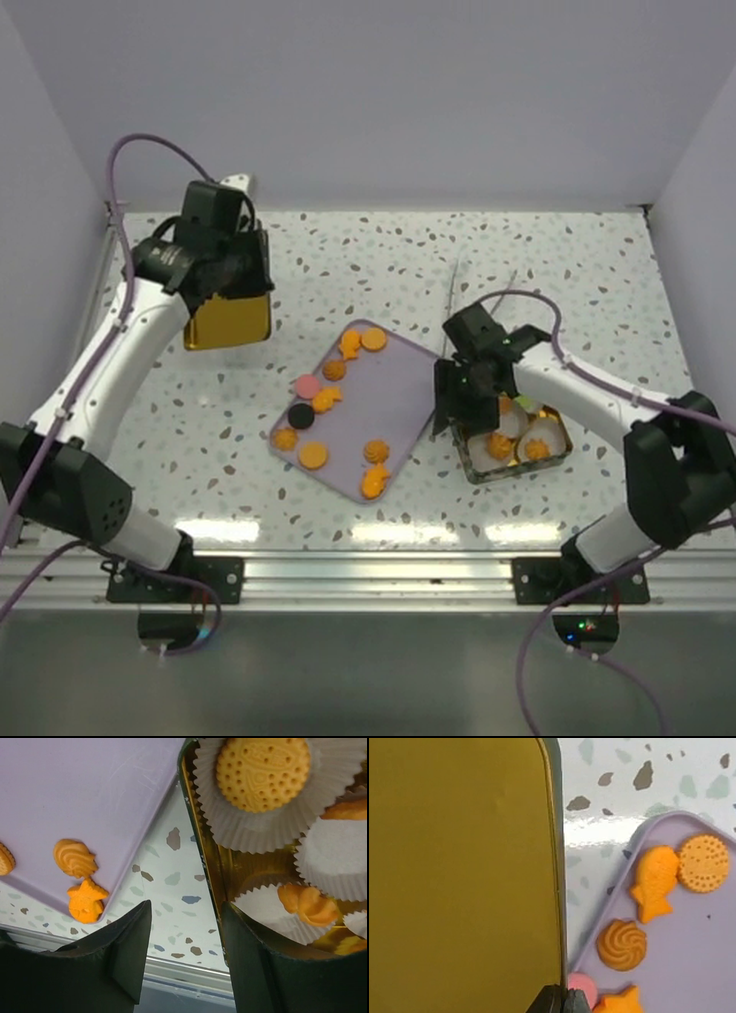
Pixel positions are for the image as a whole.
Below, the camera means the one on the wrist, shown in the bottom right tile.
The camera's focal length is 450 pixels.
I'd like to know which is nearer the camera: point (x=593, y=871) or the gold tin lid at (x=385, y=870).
gold tin lid at (x=385, y=870)
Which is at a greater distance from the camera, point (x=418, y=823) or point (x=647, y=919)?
point (x=647, y=919)
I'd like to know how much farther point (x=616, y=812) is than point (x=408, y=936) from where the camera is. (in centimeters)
18.5
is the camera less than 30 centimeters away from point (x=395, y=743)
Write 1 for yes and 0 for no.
1
